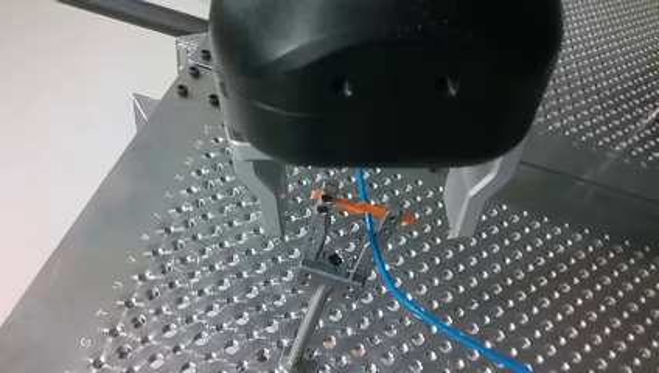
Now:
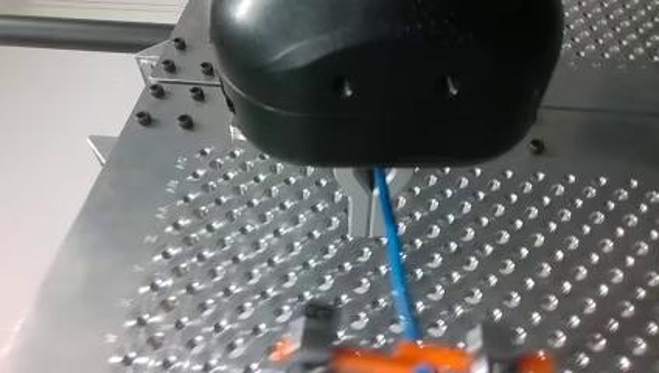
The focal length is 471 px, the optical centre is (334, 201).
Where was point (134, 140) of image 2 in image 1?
[173, 105]
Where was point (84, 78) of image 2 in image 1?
[130, 46]
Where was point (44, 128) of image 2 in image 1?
[95, 79]
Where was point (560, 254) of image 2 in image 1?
[461, 248]
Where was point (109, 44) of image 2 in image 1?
[152, 23]
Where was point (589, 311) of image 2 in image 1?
[471, 287]
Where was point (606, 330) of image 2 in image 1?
[479, 300]
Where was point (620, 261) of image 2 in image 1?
[500, 261]
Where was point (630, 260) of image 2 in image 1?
[507, 262]
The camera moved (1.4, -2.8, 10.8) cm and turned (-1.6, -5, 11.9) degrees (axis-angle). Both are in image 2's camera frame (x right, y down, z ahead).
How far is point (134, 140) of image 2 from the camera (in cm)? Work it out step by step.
In image 1: (173, 105)
Lens distortion: small
With the camera's turn undone = (173, 105) rotated by (1.6, 5, -11.9) degrees = (200, 124)
Shift in x = 200 − 134 = 66 px
Pixels from centre = 200 − 334 = -134 px
Depth = (focal length × move right − pixels from centre × move ahead) / shift = (471 × 1.4 − (-134) × 10.8) / 66 = (659.4 − (-1447.2)) / 66 = 2106.6 / 66 = 31.9 cm
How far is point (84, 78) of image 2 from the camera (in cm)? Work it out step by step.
In image 1: (130, 46)
Lens distortion: small
With the camera's turn undone = (130, 46) rotated by (1.6, 5, -11.9) degrees = (148, 77)
Shift in x = 148 − 84 = 64 px
Pixels from centre = 148 − 334 = -186 px
Depth = (focal length × move right − pixels from centre × move ahead) / shift = (471 × 1.4 − (-186) × 10.8) / 64 = (659.4 − (-2008.8)) / 64 = 2668.2 / 64 = 41.7 cm
